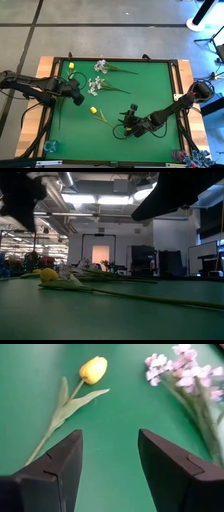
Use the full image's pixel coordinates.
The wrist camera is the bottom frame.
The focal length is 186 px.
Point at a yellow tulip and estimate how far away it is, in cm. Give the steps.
Position in the image: (92, 370)
Edges: (87, 362), (101, 377)
Span in pixels = sqrt((101 - 87)^2 + (377 - 362)^2) = 21 px
Real span: about 3.2 cm
Distance = focal length * real span / span in pixels = 186 * 3.2 / 21 = 28.3 cm
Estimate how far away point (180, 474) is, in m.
0.065
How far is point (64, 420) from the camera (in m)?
0.250
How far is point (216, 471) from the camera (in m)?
0.060
